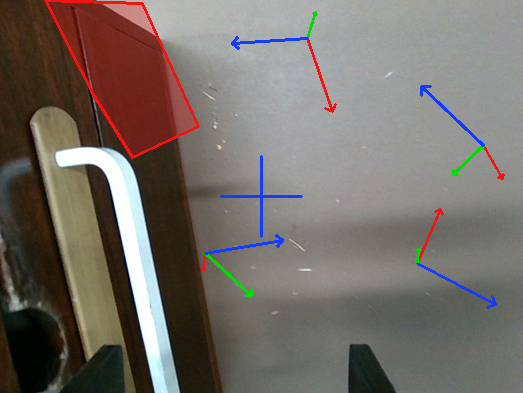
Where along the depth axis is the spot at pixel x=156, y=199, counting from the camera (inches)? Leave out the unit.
11
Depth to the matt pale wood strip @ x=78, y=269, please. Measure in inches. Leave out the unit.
7
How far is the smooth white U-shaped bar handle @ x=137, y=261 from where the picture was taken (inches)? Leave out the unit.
7
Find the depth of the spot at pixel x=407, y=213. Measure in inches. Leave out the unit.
12
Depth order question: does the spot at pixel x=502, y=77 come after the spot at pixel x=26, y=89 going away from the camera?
Yes
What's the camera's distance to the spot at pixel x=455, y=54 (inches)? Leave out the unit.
11
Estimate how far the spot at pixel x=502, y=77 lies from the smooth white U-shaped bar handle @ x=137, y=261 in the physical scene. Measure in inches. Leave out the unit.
11
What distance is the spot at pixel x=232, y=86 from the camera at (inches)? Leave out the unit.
12
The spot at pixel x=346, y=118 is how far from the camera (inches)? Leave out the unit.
12
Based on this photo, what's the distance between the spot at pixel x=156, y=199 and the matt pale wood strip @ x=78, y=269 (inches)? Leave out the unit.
4
